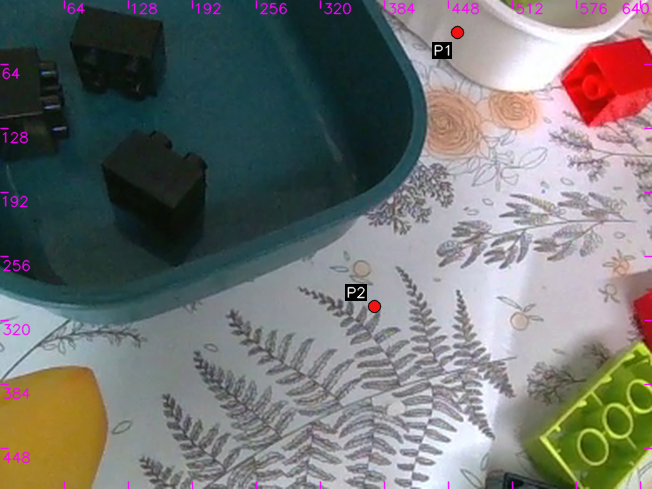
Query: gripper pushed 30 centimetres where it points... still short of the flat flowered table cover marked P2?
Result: nope
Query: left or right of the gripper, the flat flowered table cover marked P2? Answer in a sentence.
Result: I'd say left.
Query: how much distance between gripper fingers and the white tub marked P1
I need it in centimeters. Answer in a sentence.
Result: Distance is 24 centimetres.
